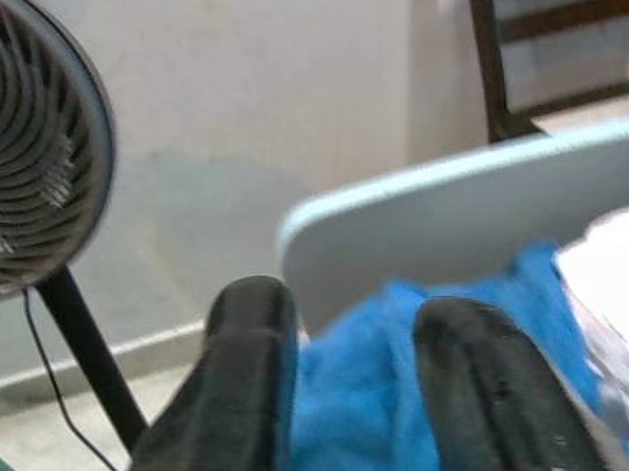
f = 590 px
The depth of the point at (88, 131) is 497mm.
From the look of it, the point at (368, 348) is 216mm from the camera.
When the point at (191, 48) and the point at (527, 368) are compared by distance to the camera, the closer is the point at (527, 368).
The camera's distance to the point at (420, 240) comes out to 403mm.
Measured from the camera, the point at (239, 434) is 59mm away.
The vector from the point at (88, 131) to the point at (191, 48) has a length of 436mm.
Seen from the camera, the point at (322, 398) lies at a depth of 205mm.
